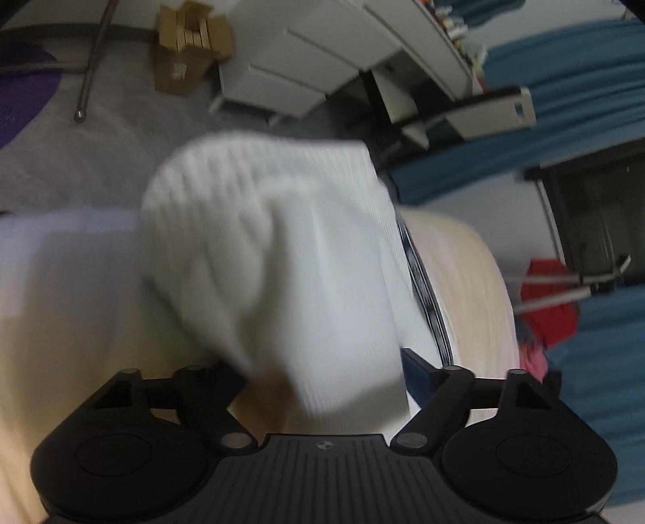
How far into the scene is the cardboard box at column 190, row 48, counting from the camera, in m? 0.67 m
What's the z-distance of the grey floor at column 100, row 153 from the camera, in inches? 26 in
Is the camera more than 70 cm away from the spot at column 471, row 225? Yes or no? yes
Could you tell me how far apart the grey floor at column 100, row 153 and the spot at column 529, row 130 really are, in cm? 194 cm
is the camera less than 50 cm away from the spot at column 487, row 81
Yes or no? no
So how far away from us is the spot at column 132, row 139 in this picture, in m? 0.73 m
